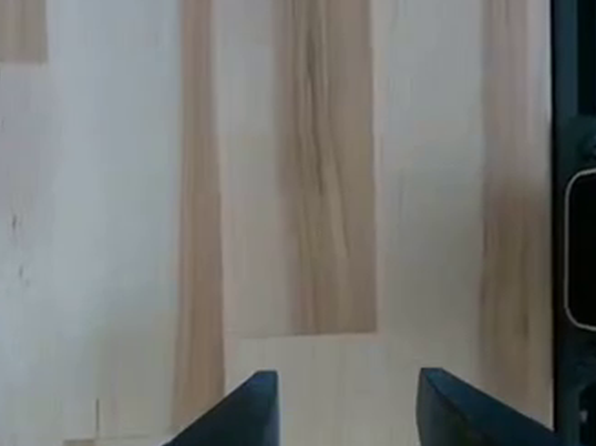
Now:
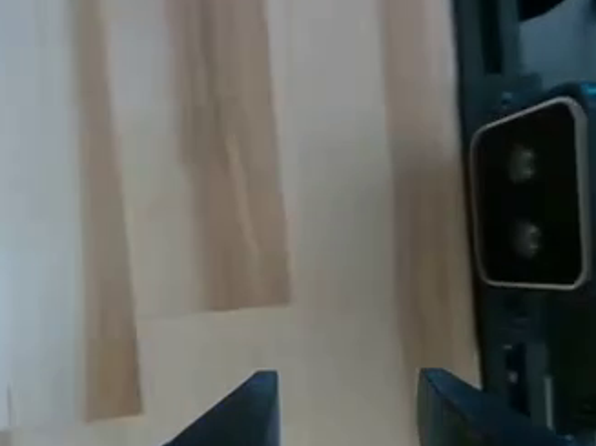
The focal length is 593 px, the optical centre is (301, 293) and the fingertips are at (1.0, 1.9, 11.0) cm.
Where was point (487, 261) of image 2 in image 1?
[573, 302]
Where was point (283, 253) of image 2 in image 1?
[372, 281]
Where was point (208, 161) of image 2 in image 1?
[305, 185]
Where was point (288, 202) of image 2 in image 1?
[381, 230]
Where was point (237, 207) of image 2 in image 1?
[331, 232]
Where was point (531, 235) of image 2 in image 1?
out of view
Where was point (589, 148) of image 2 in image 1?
out of view
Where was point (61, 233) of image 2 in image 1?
[158, 249]
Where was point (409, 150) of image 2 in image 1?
[500, 185]
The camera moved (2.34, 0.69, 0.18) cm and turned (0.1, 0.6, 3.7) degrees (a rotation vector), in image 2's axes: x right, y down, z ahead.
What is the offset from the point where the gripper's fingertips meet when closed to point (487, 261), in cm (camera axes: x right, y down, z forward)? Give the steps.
In image 1: (573, 302)
Lens distortion: small
Corrected for the turn = (573, 302) rotated by (-0.1, -0.6, -3.7) degrees = (566, 286)
Parallax in x = 566 − 487 = 79 px
Pixels from centre = 566 − 301 = 265 px
Depth = (focal length × move right − pixels from centre × move ahead) / parallax = (593 × 2.34 − 265 × 0.18) / 79 = (1387.62 − 47.7) / 79 = 1339.92 / 79 = 17.0 cm
Right of the camera = (x − centre x) × depth / focal length = (487 − 301) × 17.0 / 593 = 5.3 cm
Down from the camera = (y − centre y) × depth / focal length = (261 − 293) × 17.0 / 593 = -0.9 cm
Offset = (right, down, depth) − fingertips = (5.3, -0.9, 17.0) − (1.0, 1.9, 11.0) = (4.3, -2.8, 6.0) cm
Would closing now pinch that exact spot? no
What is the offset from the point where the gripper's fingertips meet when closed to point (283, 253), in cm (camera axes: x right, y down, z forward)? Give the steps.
In image 1: (372, 281)
Lens distortion: small
Corrected for the turn = (372, 281) rotated by (-0.1, -0.6, -3.7) degrees = (365, 278)
Parallax in x = 365 − 283 = 82 px
Pixels from centre = 365 − 301 = 64 px
Depth = (focal length × move right − pixels from centre × move ahead) / parallax = (593 × 2.34 − 64 × 0.18) / 82 = (1387.62 − 11.52) / 82 = 1376.1 / 82 = 16.8 cm
Right of the camera = (x − centre x) × depth / focal length = (283 − 301) × 16.8 / 593 = -0.5 cm
Down from the camera = (y − centre y) × depth / focal length = (253 − 293) × 16.8 / 593 = -1.1 cm
Offset = (right, down, depth) − fingertips = (-0.5, -1.1, 16.8) − (1.0, 1.9, 11.0) = (-1.5, -3.0, 5.8) cm
Would closing now pinch that exact spot? no
